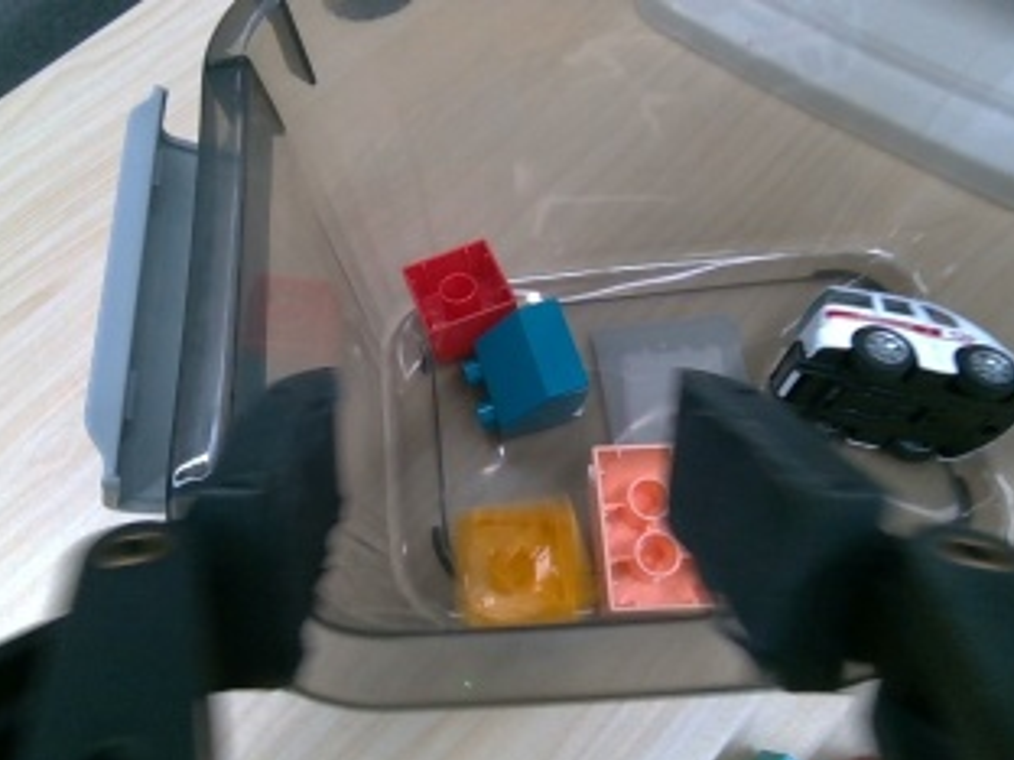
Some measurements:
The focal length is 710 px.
Estimate how far the small toy car at (908, 381) lies from the bin at (677, 186) in the physical scene. -> approximately 12.1 cm
Can you tell me which is farther away, the small toy car or the bin? -> the bin
Edge to edge, how wide is the small toy car? -> approximately 4.5 cm
